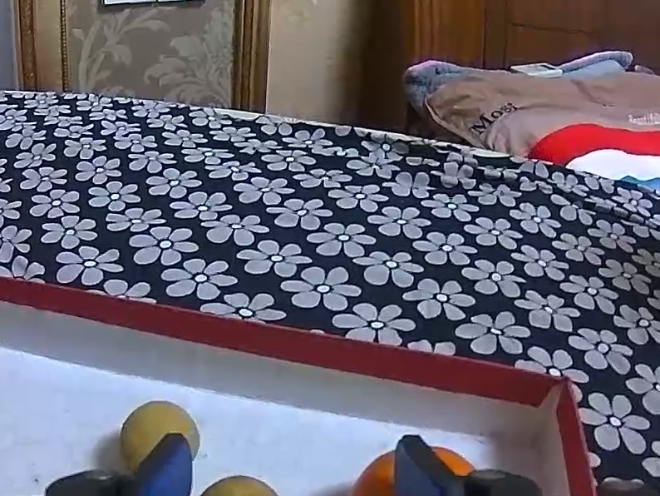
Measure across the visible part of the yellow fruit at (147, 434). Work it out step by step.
Real span ≈ 2.6 cm
Edge pixels: (119, 441), (195, 424)
Apparent span = sqrt((195 - 119)^2 + (441 - 424)^2) = 78 px
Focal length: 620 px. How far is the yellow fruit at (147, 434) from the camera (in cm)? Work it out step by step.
Distance from the camera = focal length * real span / apparent span = 620 * 2.6 / 78 = 20.7 cm
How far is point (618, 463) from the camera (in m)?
0.23
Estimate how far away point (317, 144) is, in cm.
49.3
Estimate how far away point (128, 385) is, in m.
0.24
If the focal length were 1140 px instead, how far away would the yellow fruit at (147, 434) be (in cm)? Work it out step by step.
Distance from the camera = focal length * real span / apparent span = 1140 * 2.6 / 78 = 38.0 cm
